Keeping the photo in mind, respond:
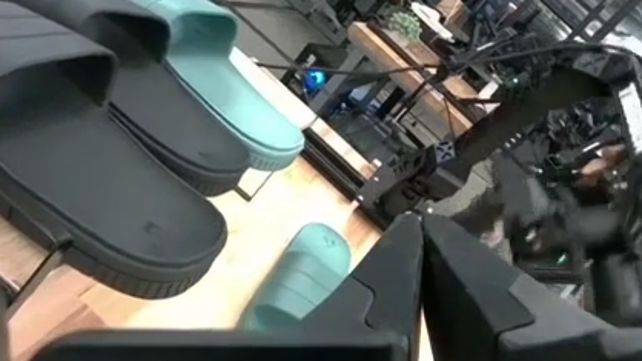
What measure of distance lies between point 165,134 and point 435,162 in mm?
508

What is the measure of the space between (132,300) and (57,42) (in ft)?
0.841

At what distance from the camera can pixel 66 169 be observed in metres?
0.276

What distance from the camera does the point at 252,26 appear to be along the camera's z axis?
3869 mm

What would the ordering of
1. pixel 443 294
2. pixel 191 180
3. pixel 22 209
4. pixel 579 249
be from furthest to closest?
pixel 579 249
pixel 191 180
pixel 22 209
pixel 443 294

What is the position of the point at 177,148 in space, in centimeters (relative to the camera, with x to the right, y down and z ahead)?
(-9.3, -2.2, 33.9)

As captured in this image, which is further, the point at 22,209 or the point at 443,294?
the point at 22,209

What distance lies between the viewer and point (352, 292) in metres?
0.069

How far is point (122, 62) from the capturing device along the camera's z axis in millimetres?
369

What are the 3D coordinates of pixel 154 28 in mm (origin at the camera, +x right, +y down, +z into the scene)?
(-127, -117, 391)

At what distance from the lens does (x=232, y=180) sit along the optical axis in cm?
35.6

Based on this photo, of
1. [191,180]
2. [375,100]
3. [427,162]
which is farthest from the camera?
[375,100]

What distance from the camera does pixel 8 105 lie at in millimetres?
284

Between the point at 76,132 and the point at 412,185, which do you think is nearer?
the point at 76,132

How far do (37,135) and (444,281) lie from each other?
0.876ft

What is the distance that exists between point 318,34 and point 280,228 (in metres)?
4.385

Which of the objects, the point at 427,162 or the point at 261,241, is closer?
the point at 261,241

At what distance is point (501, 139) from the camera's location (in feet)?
2.298

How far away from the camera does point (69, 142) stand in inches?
11.48

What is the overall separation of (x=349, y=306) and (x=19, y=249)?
243 mm

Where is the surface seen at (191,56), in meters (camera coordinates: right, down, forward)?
(-0.113, -0.110, 0.449)

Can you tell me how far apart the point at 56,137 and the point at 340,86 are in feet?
7.213

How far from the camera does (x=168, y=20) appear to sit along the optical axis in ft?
1.339
